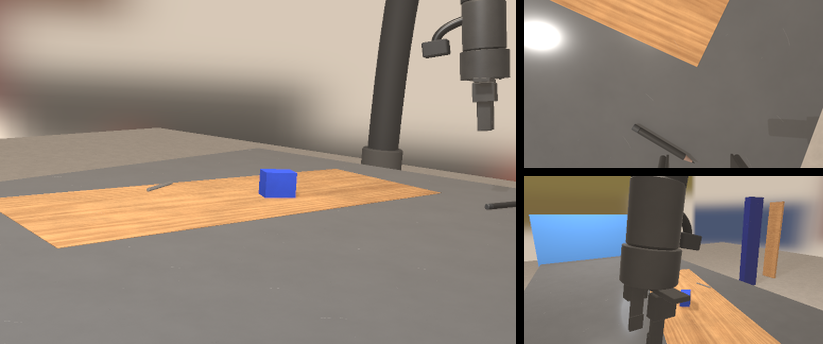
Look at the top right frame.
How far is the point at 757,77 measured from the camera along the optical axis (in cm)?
21.8

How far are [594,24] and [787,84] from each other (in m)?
0.251

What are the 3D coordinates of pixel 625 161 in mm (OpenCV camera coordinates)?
(-69, 113, 253)

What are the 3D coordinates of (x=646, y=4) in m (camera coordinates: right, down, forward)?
(-0.032, -0.094, 0.204)

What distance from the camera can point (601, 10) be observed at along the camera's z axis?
0.208m

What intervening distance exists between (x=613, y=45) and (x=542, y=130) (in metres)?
0.161

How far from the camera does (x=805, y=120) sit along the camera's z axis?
228mm

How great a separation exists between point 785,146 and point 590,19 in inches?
11.89

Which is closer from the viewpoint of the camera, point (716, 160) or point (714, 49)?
point (714, 49)

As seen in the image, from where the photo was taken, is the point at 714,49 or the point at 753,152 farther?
the point at 753,152

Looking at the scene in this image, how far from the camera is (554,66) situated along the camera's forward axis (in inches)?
8.90

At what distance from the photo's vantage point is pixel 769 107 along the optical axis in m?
0.226

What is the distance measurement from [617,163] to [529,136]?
0.133 meters

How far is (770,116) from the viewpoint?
9.00 inches

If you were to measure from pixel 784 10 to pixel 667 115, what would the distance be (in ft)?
0.619

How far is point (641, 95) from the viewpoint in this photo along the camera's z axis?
230mm

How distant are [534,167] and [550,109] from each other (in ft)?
0.332

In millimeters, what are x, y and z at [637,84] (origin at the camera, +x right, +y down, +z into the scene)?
(-46, 0, 226)

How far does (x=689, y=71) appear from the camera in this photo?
0.220 metres

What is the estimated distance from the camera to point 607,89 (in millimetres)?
230
